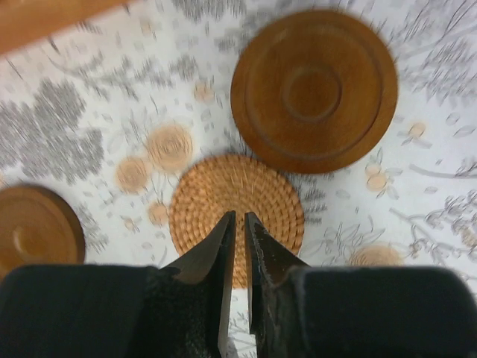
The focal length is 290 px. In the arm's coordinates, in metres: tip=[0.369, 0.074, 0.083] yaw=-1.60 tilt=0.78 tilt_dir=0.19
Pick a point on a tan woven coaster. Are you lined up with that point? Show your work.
Tan woven coaster: at (224, 183)
Where the gripper would land if lowered vertically: (260, 196)
Error right in the picture ≈ -0.027 m
Error up in the picture ≈ 0.010 m
Picture right, in the arm's axes = (cos(yaw), sin(yaw)) = (cos(-1.60), sin(-1.60)) = (-0.029, -1.000)
Picture up, in the arm's axes = (-sin(yaw), cos(yaw)) = (1.000, -0.029)
Move = error right × picture right + error up × picture up = -0.027 × (-0.029, -1.000) + 0.010 × (1.000, -0.029) = (0.011, 0.027) m
Target = tip + move = (0.369, 0.074) + (0.011, 0.027) = (0.380, 0.101) m
Length of the move = √(0.011² + 0.027²) = 0.029 m
Lined up (within 0.02 m)? 0.029 ≥ 0.02, so no
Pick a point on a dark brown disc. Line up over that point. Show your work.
Dark brown disc: at (315, 80)
Where the gripper would land if lowered vertically: (260, 196)
Error right in the picture ≈ 0.038 m
Error up in the picture ≈ 0.082 m
Picture right, in the arm's axes = (cos(yaw), sin(yaw)) = (cos(-1.60), sin(-1.60)) = (-0.029, -1.000)
Picture up, in the arm's axes = (-sin(yaw), cos(yaw)) = (1.000, -0.029)
Move = error right × picture right + error up × picture up = 0.038 × (-0.029, -1.000) + 0.082 × (1.000, -0.029) = (0.081, -0.040) m
Target = tip + move = (0.369, 0.074) + (0.081, -0.040) = (0.450, 0.034) m
Length of the move = √(0.081² + (-0.040)²) = 0.090 m
Lined up to begin with (within 0.02 m)? 0.090 ≥ 0.02, so no
